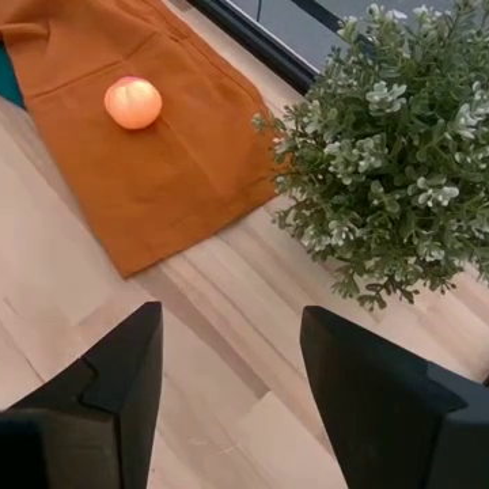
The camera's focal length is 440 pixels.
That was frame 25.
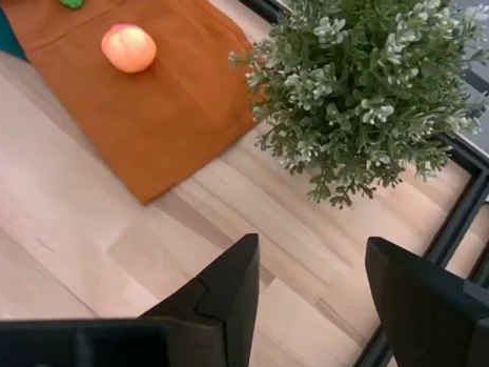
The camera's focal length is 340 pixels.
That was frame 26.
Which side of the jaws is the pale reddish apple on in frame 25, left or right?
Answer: Left.
